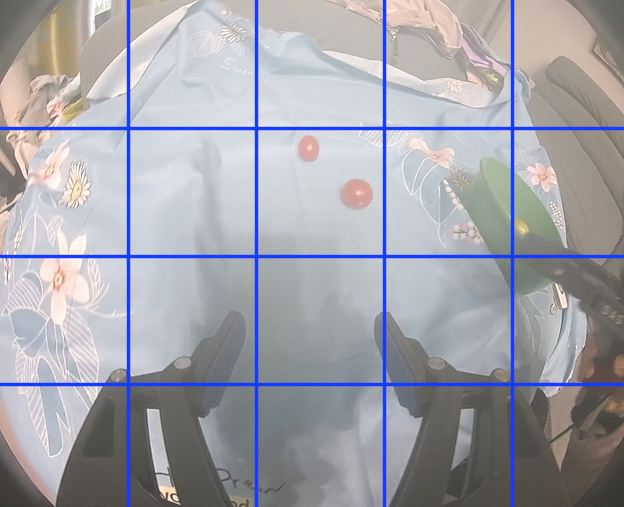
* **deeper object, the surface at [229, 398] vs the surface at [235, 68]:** surface at [235, 68]
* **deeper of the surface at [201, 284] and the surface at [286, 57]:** surface at [286, 57]
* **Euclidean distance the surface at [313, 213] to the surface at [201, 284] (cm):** 12.4
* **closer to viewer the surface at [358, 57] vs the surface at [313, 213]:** surface at [313, 213]
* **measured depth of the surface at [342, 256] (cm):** 20.8
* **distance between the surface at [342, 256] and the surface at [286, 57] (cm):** 42.7
